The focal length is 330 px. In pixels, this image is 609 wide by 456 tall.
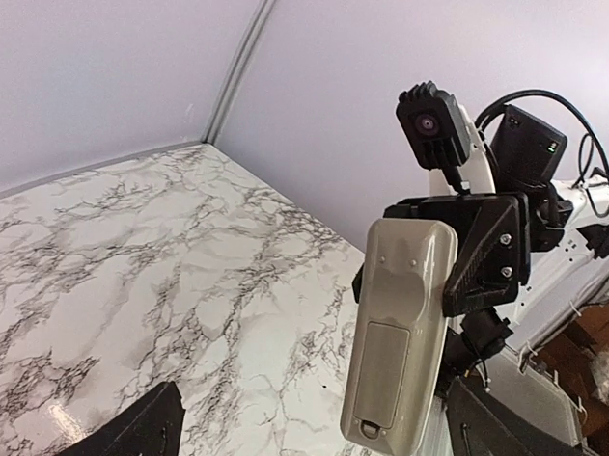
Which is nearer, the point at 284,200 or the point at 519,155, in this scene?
the point at 519,155

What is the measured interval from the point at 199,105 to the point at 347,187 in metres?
0.417

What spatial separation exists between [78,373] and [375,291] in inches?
12.46

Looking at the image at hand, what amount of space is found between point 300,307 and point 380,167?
37.3 cm

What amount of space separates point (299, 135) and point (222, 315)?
19.31 inches

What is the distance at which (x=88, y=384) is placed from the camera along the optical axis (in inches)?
10.25

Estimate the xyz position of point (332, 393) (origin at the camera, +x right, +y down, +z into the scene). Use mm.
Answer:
(37, 222, 397)

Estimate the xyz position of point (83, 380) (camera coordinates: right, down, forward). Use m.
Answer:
(-0.231, 0.157, 0.260)

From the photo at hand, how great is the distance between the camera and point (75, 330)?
0.297 m

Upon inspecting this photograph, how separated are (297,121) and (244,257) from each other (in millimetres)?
381

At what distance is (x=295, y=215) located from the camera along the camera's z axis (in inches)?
28.49

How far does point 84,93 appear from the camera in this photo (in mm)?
441

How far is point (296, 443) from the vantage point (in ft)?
1.043

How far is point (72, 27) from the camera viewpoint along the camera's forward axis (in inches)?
13.45

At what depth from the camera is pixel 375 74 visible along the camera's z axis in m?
0.640

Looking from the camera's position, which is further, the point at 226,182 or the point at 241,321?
the point at 226,182

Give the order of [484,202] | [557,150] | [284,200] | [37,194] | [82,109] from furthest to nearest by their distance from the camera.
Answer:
[284,200], [82,109], [37,194], [557,150], [484,202]

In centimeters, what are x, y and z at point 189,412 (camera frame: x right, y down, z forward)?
(-12.4, 19.6, 29.5)

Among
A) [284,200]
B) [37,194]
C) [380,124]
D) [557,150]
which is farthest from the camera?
[284,200]

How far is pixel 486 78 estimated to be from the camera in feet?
1.790

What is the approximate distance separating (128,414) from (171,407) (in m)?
0.019

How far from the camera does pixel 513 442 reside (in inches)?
2.04
